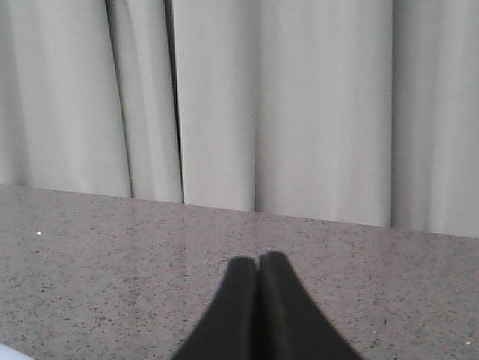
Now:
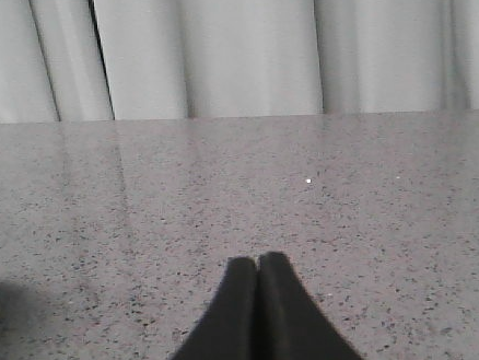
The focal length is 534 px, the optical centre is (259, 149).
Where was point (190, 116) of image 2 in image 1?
[257, 211]
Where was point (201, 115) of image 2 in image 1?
[267, 211]
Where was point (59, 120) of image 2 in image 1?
[132, 197]
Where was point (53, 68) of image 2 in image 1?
[132, 147]
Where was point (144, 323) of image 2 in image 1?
out of view
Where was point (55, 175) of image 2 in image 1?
[126, 277]
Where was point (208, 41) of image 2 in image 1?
[282, 140]
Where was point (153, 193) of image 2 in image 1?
hidden
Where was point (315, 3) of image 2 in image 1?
[394, 120]
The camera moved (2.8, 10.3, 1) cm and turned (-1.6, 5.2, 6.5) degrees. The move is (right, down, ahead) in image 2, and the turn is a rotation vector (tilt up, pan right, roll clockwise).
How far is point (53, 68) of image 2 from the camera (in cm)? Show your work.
In image 1: (132, 147)
Lens distortion: small
Without the rotation = (132, 147) rotated by (1.6, -5.2, -6.5) degrees = (79, 149)
Parallax in y = 149 - 68 = 81 px
Pixels from centre = 149 - 149 = 0 px
Depth = (focal length * move down - pixels from centre * move ahead) / parallax = (534 * 10.3 - 0 * 1) / 81 = (5500.2 - 0) / 81 = 5500.2 / 81 = 67.9 cm
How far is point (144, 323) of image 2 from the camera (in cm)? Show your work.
In image 1: out of view, so can't triangulate
Estimated depth: about 28.1 cm
